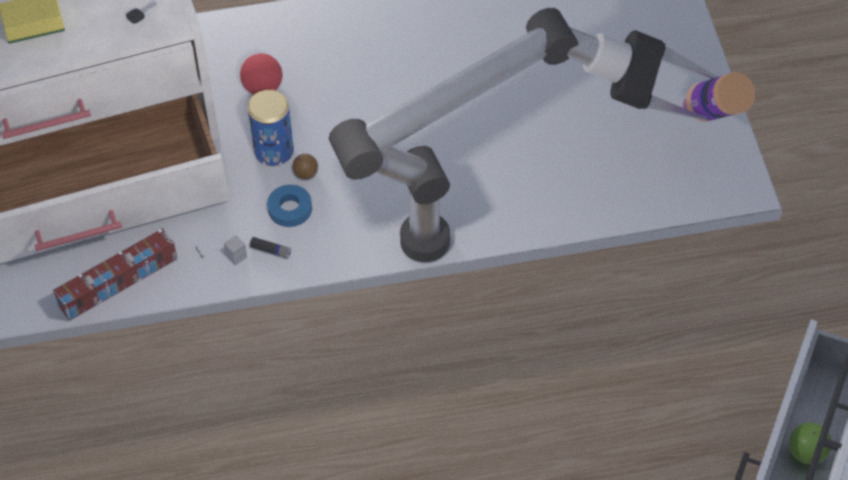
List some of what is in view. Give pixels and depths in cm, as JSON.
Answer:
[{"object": "ball", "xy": [305, 166], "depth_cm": 301.4}]

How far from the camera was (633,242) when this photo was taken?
2997mm

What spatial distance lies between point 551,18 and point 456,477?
95.2 cm

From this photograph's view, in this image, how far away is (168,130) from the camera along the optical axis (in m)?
3.088

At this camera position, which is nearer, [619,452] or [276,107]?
[276,107]

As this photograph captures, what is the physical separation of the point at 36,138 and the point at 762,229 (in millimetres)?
1478

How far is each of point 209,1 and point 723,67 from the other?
4.450 ft

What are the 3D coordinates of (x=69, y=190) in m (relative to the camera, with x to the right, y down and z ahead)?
(-0.570, -0.080, 3.021)

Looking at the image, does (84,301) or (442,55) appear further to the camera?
(442,55)

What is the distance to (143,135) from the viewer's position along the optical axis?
3083 mm

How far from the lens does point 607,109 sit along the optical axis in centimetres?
312.2

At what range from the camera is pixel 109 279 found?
288.5 centimetres

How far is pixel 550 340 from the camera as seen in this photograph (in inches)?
140.89

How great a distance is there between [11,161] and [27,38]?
259 mm

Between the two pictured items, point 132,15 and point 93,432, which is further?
point 93,432

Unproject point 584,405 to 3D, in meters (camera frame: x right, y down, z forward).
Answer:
(0.299, 0.308, 3.496)

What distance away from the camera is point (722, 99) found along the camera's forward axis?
2890 mm

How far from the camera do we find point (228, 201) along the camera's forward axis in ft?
9.923
